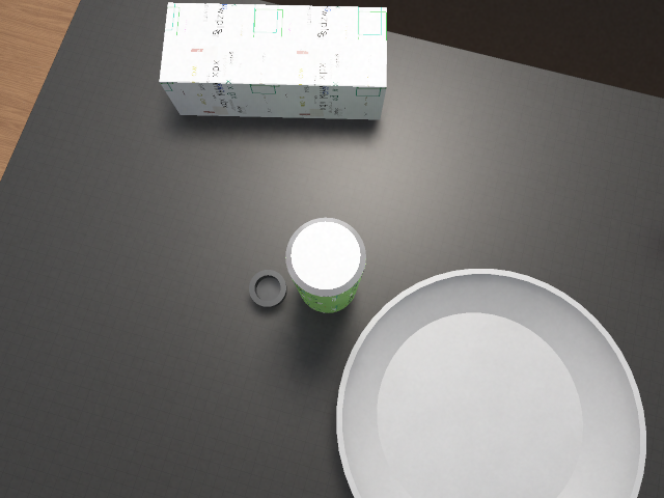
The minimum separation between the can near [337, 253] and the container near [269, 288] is 1 cm.
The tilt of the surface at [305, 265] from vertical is 90°.
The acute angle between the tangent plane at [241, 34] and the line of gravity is 90°.
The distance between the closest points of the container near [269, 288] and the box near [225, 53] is 15 cm.
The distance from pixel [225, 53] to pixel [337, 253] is 23 cm.
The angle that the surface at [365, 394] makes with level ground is 41°.
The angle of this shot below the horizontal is 78°.
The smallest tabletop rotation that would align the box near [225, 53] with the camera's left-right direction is 2°.
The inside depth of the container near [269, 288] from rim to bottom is 1 cm.
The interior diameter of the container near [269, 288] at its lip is 2 cm.
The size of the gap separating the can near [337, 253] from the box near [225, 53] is 14 cm.
